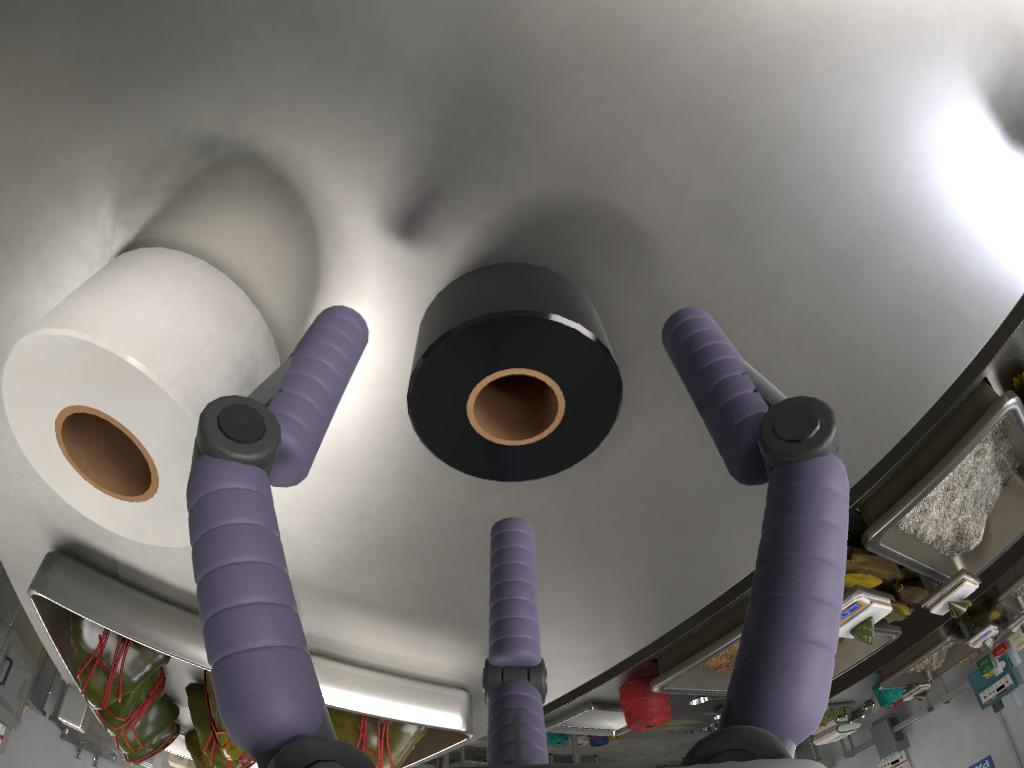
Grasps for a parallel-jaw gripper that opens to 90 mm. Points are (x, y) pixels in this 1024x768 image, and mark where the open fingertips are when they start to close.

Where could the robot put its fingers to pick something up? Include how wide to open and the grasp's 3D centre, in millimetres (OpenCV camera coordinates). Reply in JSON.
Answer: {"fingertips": [[383, 371], [643, 345]], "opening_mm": 77, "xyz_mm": [0, -7, 151]}

